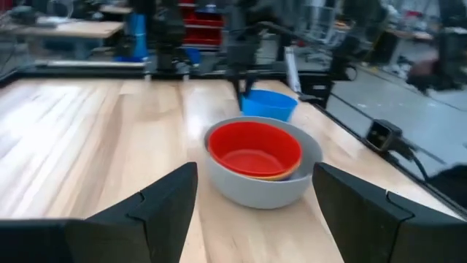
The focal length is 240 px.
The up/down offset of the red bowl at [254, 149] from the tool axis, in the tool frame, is 3.4 inches down.
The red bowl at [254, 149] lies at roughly 13.9 inches from the camera.
